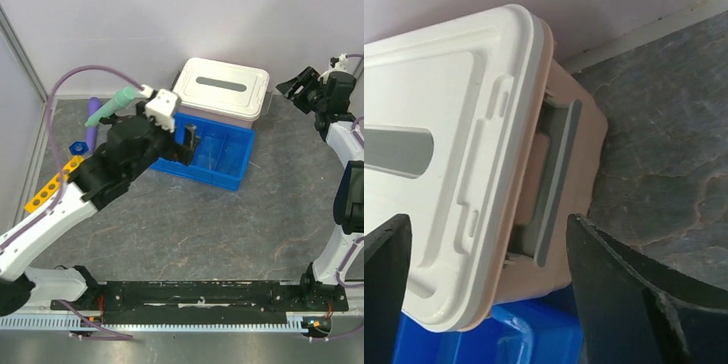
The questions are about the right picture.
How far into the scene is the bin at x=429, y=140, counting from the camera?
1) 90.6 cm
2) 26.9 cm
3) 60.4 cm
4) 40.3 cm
2)
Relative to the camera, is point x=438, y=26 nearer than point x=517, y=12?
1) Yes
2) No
2)
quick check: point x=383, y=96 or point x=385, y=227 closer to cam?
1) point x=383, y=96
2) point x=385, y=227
2)
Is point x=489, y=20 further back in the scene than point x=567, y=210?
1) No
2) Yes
1)
